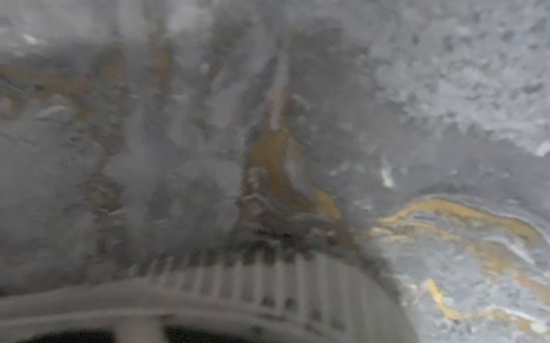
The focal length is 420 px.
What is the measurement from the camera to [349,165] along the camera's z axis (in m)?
0.12

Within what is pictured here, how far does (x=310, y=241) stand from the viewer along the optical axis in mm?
123

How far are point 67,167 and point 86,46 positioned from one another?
0.109 feet

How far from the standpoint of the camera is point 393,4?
0.11 m

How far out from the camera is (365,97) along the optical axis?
11.7 cm

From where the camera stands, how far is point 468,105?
11.9 centimetres

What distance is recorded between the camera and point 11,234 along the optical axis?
11.7 centimetres

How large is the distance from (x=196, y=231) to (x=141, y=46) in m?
0.05

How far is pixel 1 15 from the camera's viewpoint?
105mm

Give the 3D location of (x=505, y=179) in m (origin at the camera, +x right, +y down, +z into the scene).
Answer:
(0.050, 0.002, 0.123)

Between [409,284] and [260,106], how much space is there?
5.8 cm

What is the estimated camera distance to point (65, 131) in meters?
0.11

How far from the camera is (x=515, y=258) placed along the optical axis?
12.7 centimetres

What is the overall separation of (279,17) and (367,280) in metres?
0.07

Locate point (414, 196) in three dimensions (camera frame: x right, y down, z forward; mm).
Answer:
(32, 6, 123)

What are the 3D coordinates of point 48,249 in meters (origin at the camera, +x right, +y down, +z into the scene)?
(-0.070, 0.023, 0.119)

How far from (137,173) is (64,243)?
0.108 feet

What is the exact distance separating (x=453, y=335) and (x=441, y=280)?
0.049 feet
